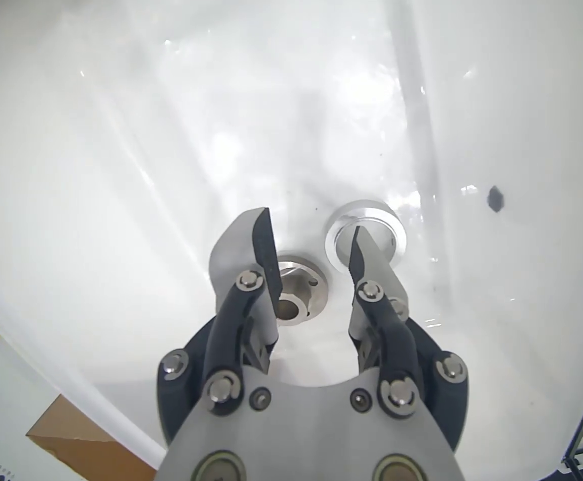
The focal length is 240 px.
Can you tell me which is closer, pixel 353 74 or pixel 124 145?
pixel 353 74

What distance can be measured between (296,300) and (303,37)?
152 millimetres

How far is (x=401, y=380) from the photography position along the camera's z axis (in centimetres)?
6.2

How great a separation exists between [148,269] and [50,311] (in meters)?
0.146

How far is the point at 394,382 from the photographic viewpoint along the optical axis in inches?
2.43

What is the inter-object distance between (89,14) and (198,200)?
115 mm

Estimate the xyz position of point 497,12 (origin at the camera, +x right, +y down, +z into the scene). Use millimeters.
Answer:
(97, -108, 95)

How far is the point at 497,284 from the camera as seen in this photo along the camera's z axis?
0.166m

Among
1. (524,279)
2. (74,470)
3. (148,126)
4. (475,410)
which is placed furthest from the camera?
(74,470)

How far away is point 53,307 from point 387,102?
339 millimetres

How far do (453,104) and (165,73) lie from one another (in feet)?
0.507

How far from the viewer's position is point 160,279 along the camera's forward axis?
0.198m

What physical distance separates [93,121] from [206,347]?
15.6cm

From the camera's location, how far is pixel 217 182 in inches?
6.01

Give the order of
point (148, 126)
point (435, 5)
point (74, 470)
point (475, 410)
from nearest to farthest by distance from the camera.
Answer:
point (435, 5), point (148, 126), point (475, 410), point (74, 470)

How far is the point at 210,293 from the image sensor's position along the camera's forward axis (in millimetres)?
197

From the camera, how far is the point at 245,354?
2.97 inches

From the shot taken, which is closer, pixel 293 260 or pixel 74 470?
pixel 293 260

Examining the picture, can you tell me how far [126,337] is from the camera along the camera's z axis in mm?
245

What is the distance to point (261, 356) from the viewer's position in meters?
0.091

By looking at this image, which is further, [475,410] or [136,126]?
[475,410]

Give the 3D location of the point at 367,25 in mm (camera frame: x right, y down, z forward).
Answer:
(36, -102, 106)

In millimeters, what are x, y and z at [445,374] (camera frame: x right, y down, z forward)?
(44, 39, 67)
